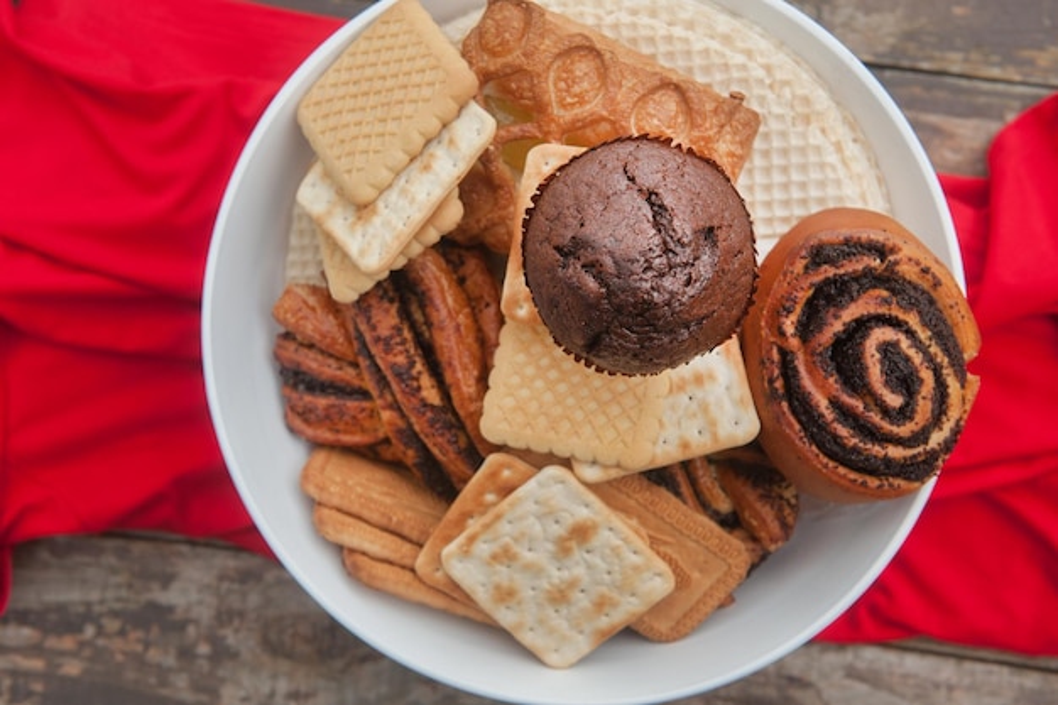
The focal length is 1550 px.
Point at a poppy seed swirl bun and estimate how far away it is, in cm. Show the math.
Location: (857, 357)
Edge pixels: (844, 208), (871, 499)
Apparent size = sqrt((871 - 844)^2 + (499 - 208)^2) = 292 px
Real size: about 9.2 cm
Depth = focal length * real size / apparent size = 1550 * 9.2 / 292 = 48.8 cm
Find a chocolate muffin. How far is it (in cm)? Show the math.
Location: (639, 256)
Edge pixels: (570, 161), (707, 350)
Apparent size = sqrt((707 - 570)^2 + (350 - 161)^2) = 233 px
Real size: about 6.7 cm
Depth = focal length * real size / apparent size = 1550 * 6.7 / 233 = 44.6 cm
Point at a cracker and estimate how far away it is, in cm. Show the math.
Location: (556, 568)
Edge pixels: (458, 536), (663, 597)
Apparent size = sqrt((663 - 458)^2 + (597 - 536)^2) = 214 px
Real size: about 7.2 cm
Depth = focal length * real size / apparent size = 1550 * 7.2 / 214 = 52.1 cm
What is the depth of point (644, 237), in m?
0.43
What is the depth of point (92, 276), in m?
0.58
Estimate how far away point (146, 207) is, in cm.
57.7
